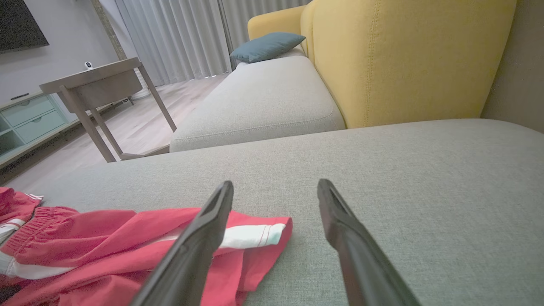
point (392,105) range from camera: 19.2 inches
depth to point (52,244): 7.5 inches
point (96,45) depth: 106.1 inches
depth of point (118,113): 103.2 inches
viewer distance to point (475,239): 7.4 inches
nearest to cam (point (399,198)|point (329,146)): Point (399,198)
